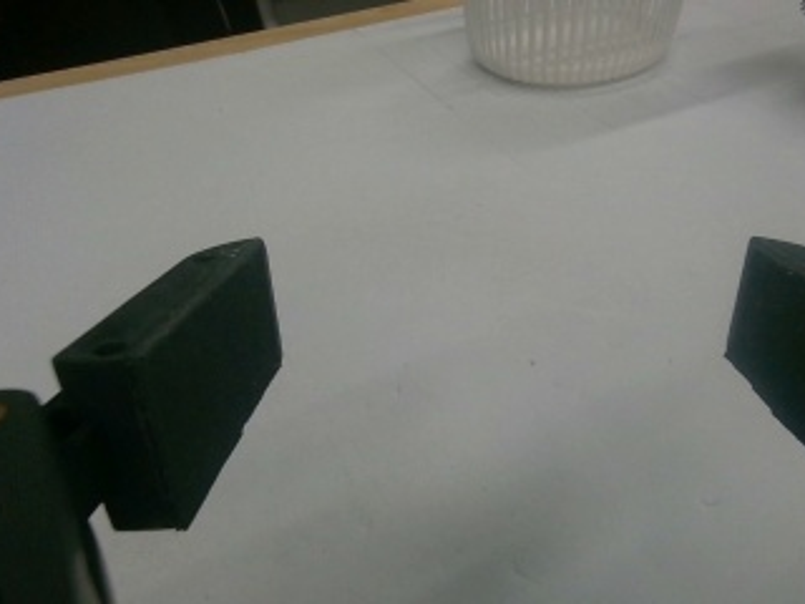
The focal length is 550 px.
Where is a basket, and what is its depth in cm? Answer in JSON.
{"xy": [557, 44], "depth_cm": 29.0}
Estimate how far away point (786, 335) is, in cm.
8.5
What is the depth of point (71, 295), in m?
0.197
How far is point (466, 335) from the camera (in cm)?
18.0
